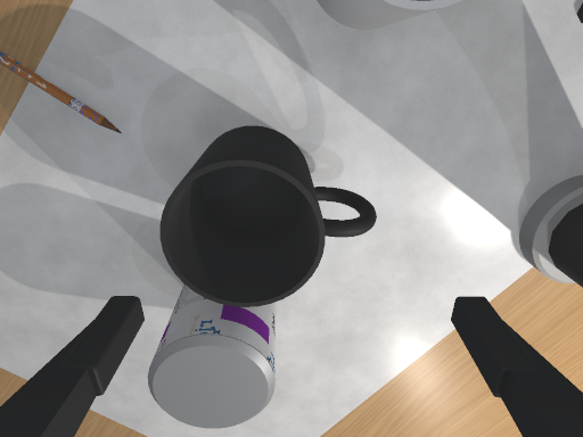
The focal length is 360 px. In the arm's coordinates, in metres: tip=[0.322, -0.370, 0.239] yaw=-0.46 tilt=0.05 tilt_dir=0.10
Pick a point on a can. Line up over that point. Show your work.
Can: pixel (214, 362)
Where the gripper would land: (286, 169)
Gap right in the image ~ -0.043 m
Gap up in the image ~ -0.079 m
Image right, in the arm's axes = (cos(yaw), sin(yaw)) = (cos(-0.46), sin(-0.46)) = (0.896, -0.444)
Image up, in the arm's axes = (-sin(yaw), cos(yaw)) = (0.444, 0.896)
Move = gap right * image right + gap up * image up = -0.043 * (0.896, -0.444) + (-0.079) * (0.444, 0.896) = (-0.074, -0.052) m
New position = tip + move = (0.322, -0.370) + (-0.074, -0.052) = (0.248, -0.422) m
Length of the move = sqrt((-0.074)**2 + (-0.052)**2) = 0.090 m
Already lined up (within 0.02 m)? 0.090 >= 0.02, so no
